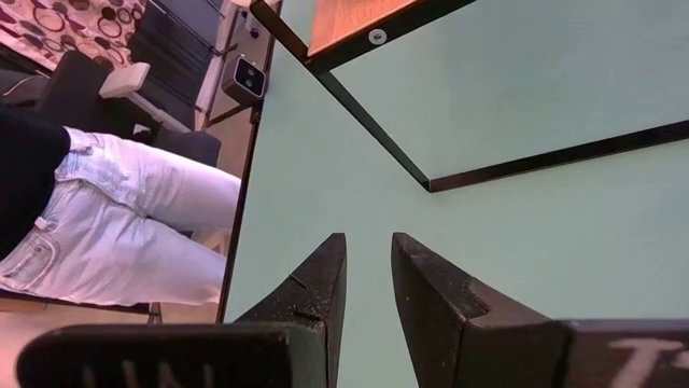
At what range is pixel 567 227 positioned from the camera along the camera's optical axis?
20.5 centimetres

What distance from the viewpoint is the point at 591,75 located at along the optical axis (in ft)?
0.757

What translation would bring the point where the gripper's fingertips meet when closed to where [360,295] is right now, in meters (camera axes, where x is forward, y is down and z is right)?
(0.163, 0.061, 0.004)

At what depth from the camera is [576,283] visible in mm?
193

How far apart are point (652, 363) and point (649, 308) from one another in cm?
18.7

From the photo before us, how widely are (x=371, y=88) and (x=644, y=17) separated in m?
0.208

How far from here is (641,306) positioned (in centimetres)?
17.4

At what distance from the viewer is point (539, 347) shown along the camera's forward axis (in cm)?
4.2

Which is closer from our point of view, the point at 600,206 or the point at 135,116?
the point at 600,206

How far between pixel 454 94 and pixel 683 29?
139 mm

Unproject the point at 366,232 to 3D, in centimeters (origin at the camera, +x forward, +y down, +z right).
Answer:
(29.1, 3.2, 2.1)

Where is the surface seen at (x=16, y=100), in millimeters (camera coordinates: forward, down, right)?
(1130, -303, -1062)

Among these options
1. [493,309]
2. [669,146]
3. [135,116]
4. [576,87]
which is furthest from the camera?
[135,116]

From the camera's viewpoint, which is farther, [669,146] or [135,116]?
[135,116]

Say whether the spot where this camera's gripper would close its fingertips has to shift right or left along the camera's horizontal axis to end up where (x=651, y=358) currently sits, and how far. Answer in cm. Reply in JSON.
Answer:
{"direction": "right", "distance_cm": 2.1}

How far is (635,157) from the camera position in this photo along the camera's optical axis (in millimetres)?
199

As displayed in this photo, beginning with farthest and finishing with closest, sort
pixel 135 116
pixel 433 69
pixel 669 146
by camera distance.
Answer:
pixel 135 116 → pixel 433 69 → pixel 669 146

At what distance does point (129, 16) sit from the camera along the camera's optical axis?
90.52 inches

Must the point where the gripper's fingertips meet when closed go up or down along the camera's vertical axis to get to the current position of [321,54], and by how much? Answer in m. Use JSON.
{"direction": "up", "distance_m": 0.080}

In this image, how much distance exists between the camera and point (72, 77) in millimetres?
1156

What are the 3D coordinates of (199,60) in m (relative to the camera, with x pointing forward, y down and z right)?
(2.618, -1.000, -1.071)

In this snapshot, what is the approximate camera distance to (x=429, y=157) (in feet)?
0.921

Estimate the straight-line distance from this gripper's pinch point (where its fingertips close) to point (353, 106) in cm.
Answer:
9.6

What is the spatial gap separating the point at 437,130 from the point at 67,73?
53.41 inches

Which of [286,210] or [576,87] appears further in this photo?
[286,210]

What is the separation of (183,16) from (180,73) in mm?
512

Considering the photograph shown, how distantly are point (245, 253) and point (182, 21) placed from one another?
2.808 m
